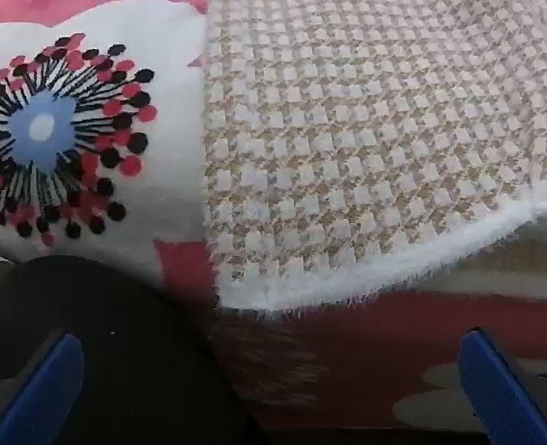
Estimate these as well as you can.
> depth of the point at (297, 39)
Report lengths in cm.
25.9 cm
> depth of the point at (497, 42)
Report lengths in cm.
25.7 cm
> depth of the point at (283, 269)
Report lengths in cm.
22.5 cm
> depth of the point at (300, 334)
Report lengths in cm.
29.4 cm
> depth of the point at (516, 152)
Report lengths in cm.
22.0 cm
